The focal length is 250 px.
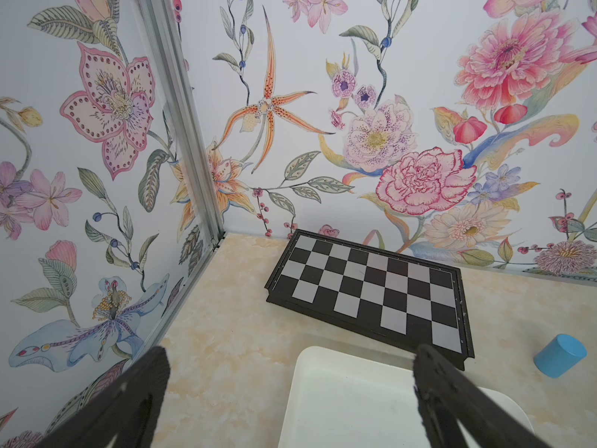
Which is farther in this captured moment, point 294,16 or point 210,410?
point 294,16

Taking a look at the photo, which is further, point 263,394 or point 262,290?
point 262,290

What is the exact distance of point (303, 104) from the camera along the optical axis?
42.3cm

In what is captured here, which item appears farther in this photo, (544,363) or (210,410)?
(544,363)

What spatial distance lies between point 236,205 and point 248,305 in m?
0.229

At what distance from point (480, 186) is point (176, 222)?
56.7 centimetres

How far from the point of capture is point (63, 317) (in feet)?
1.012

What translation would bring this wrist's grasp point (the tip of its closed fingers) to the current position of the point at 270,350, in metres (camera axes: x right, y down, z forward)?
(-0.041, 0.134, 0.294)

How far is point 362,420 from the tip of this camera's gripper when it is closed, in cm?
30.0

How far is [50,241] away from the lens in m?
0.283

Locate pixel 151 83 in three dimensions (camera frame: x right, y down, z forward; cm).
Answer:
(-23.6, -21.1, 39.3)

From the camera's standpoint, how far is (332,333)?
0.411m

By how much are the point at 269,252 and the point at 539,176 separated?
19.36 inches

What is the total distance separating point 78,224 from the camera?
0.311m

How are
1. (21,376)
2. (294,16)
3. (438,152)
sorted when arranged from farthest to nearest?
(438,152) > (294,16) > (21,376)

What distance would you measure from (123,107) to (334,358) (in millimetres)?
448

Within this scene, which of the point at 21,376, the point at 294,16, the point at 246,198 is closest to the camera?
the point at 21,376

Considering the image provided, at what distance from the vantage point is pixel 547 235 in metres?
0.471

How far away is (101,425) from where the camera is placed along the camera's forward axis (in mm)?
63

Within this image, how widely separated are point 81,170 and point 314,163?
1.155ft

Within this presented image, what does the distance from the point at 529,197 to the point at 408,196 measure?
0.193 meters

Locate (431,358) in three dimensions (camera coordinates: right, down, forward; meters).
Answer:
(0.045, 0.043, 0.088)

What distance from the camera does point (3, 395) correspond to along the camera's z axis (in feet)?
0.850

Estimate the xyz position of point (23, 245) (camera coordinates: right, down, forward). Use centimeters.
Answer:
(-29.1, 2.1, 25.8)

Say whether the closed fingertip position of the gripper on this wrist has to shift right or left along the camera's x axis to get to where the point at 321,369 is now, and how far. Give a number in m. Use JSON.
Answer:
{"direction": "right", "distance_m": 0.035}

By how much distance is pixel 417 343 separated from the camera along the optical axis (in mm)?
363

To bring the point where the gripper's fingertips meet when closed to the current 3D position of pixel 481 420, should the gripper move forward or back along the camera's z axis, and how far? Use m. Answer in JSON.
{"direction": "back", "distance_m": 0.030}
